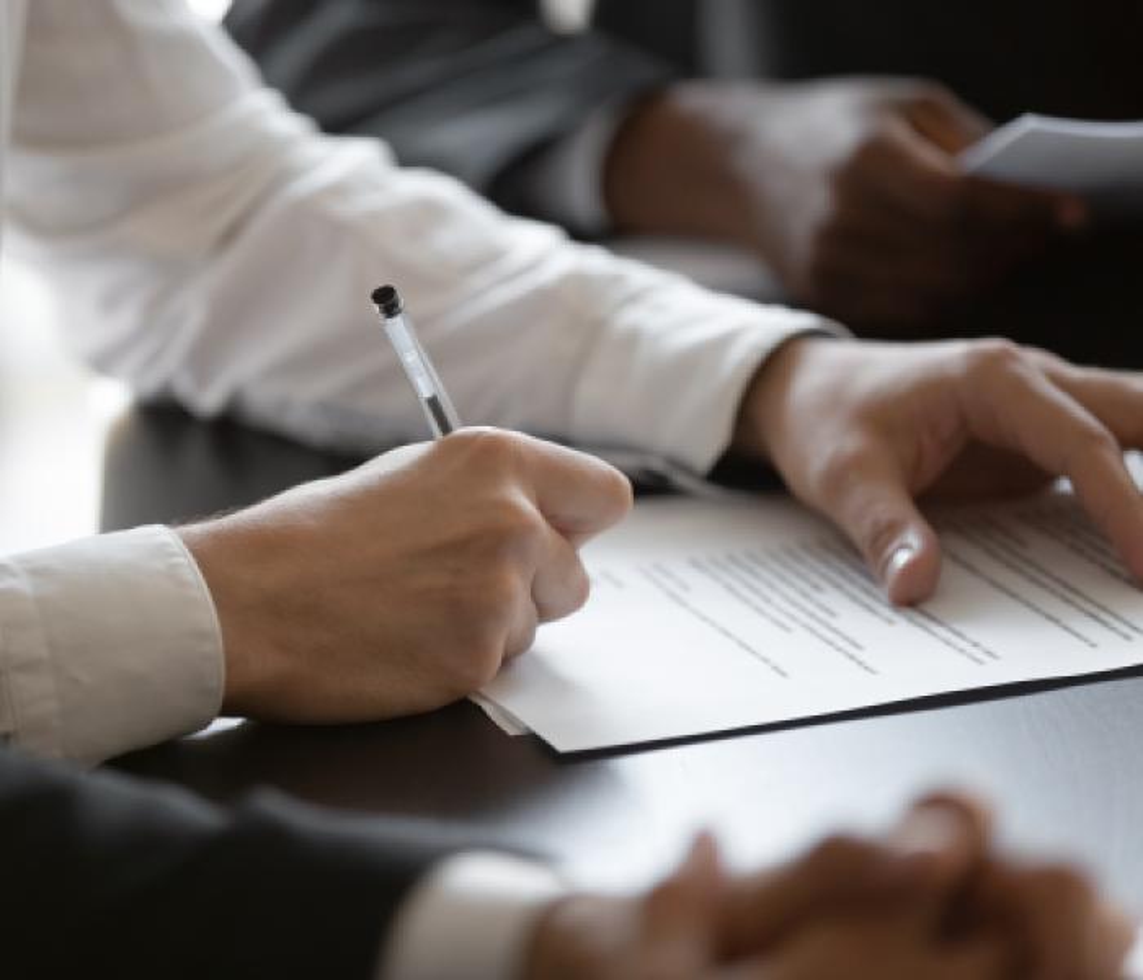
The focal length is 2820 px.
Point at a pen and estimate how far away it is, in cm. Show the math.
Position in the image: (415, 363)
Edge pixels: (379, 286), (449, 432)
Size in the image = √((449 − 379)² + (432 − 286)²) = 162 px
True size ≈ 5.0 cm
Distance = focal length × true size / size in the image = 2820 × 5.0 / 162 = 87.0 cm
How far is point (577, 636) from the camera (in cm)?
86.5
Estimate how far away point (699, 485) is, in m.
1.00
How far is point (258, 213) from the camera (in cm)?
107.5
